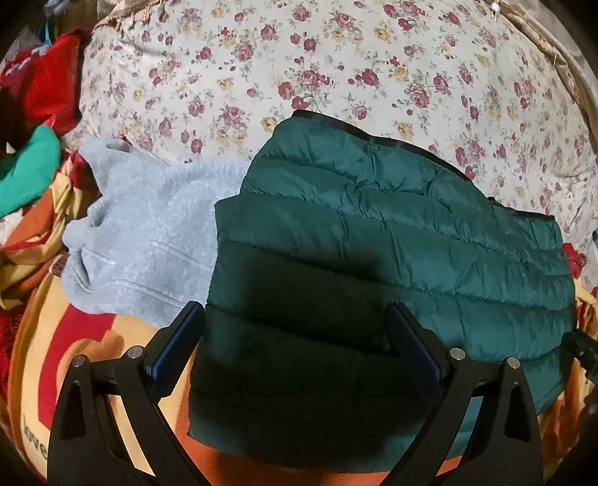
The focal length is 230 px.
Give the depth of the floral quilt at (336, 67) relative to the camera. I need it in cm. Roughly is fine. 23 cm.
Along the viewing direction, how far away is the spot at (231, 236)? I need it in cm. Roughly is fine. 15 cm.
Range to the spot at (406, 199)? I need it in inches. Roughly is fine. 6 in.
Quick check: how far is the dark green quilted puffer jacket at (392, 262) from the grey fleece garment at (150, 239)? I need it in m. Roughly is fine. 0.20 m.
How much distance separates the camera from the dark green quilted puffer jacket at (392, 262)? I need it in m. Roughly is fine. 0.13 m.
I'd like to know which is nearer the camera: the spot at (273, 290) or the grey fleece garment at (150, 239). The spot at (273, 290).
